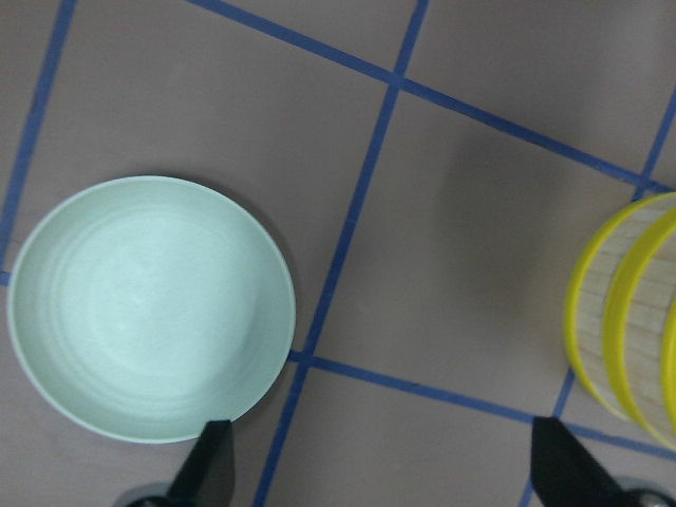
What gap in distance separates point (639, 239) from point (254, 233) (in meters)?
0.305

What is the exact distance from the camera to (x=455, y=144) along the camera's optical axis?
1.346 ft

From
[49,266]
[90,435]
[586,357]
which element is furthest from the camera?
[586,357]

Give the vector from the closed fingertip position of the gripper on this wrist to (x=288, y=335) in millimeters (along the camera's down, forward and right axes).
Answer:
(6, 218, -53)

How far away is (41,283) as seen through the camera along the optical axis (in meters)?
0.355

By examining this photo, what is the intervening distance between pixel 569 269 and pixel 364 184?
204mm

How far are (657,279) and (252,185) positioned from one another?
310 mm

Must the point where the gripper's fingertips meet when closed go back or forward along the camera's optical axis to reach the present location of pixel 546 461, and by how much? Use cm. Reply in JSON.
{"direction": "back", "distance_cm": 2.4}

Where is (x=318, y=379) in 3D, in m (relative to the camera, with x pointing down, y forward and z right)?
(0.108, 0.414, -0.020)

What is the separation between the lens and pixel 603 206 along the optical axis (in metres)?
0.440

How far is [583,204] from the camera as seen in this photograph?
436 mm

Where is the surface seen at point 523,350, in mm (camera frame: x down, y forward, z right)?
(89, 444, 164)

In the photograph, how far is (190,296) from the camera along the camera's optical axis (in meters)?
0.385

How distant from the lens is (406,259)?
415 mm

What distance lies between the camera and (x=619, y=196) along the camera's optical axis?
442 mm

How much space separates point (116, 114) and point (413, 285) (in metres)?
0.270

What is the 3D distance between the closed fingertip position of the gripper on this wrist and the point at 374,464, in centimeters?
30.1

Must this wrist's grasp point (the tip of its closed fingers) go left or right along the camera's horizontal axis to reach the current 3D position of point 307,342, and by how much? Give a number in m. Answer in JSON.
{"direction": "left", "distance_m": 0.041}

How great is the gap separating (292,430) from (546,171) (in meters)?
0.314

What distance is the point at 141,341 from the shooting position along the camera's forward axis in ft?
1.254

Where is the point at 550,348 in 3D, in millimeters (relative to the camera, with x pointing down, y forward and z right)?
(88, 448, 191)

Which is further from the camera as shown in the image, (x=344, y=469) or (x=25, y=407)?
(x=344, y=469)

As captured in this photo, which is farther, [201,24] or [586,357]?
[586,357]

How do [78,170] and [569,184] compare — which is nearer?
[78,170]

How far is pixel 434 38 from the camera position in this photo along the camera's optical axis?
397mm

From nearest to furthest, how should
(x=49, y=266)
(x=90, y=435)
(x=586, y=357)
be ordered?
(x=49, y=266) < (x=90, y=435) < (x=586, y=357)

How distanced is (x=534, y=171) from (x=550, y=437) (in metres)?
0.334
